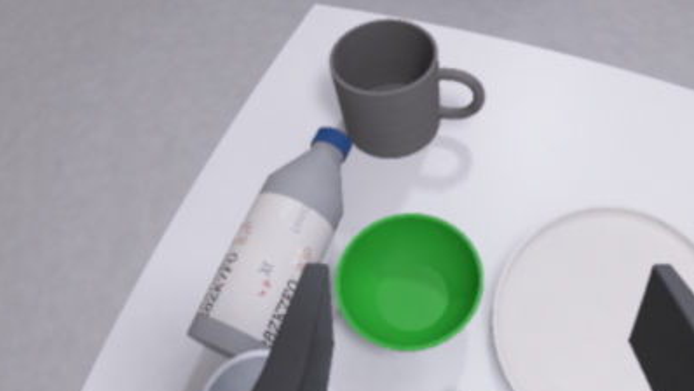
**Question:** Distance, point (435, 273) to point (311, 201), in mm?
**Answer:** approx. 100 mm

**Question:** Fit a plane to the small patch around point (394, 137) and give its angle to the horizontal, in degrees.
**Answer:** approx. 90 degrees

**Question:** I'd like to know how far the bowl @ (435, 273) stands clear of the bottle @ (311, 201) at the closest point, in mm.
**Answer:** approx. 16 mm

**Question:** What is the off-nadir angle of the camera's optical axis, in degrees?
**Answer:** approx. 32 degrees

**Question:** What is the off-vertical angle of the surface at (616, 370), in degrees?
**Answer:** approx. 90 degrees

